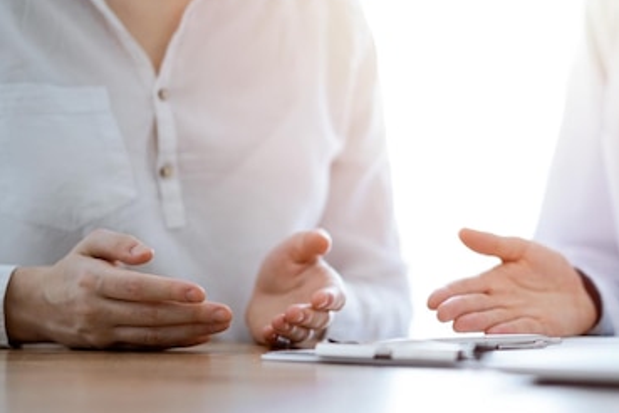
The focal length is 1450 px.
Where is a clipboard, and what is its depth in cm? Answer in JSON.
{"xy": [410, 350], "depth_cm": 111.8}
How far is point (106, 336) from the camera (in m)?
1.365
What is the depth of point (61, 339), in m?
1.433
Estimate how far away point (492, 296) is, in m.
1.585
